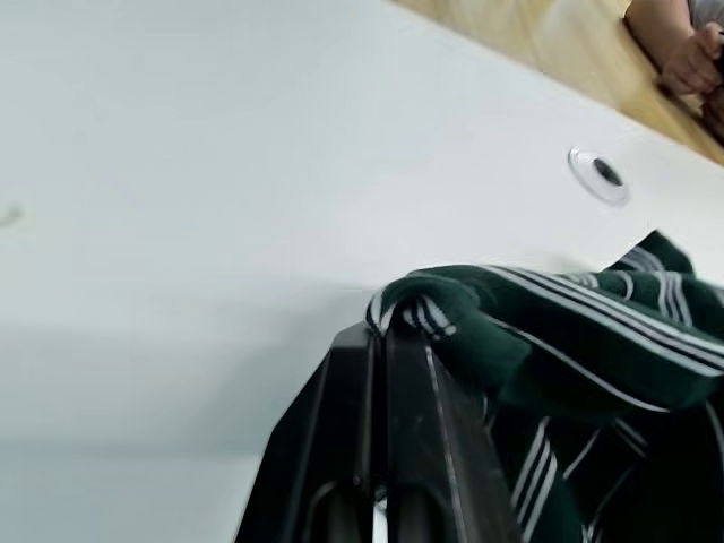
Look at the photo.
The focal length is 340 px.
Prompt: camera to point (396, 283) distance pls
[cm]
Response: Approx. 9 cm.

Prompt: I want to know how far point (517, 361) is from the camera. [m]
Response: Approx. 0.09 m.

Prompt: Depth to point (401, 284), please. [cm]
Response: Approx. 9 cm.

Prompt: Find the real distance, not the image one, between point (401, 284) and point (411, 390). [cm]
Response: Approx. 3 cm.

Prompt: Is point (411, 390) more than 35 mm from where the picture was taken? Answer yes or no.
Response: Yes.

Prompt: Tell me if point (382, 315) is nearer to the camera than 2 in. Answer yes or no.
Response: No.

